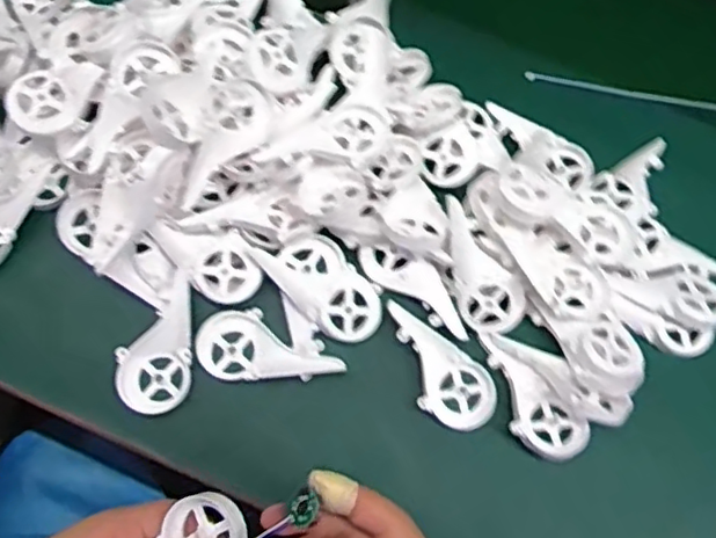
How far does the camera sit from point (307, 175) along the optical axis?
0.477 m

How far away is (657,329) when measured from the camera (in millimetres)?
481

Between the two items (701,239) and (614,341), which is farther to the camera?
(701,239)

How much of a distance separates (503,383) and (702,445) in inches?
6.22

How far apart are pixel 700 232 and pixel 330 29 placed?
31.0 cm

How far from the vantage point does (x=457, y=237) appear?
46.5 centimetres

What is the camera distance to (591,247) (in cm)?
48.0

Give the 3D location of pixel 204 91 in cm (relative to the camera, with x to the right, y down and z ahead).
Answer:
(-10.2, -11.8, 46.5)

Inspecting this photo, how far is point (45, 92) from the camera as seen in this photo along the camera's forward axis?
46.0 centimetres

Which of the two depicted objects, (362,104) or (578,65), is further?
(578,65)

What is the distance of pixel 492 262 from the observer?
0.459 metres

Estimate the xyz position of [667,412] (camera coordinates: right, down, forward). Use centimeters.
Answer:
(22.7, 10.5, 51.4)

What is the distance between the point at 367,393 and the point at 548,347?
128 mm

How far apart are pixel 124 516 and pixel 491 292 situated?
25.9 centimetres

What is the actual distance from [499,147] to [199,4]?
0.242 meters

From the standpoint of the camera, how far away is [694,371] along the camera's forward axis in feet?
1.681

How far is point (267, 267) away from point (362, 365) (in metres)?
0.091

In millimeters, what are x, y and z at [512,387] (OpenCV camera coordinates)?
(102, 78, 463)

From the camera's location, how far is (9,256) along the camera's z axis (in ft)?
1.539

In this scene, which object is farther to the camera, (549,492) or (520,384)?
(549,492)

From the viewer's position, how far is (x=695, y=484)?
0.485m
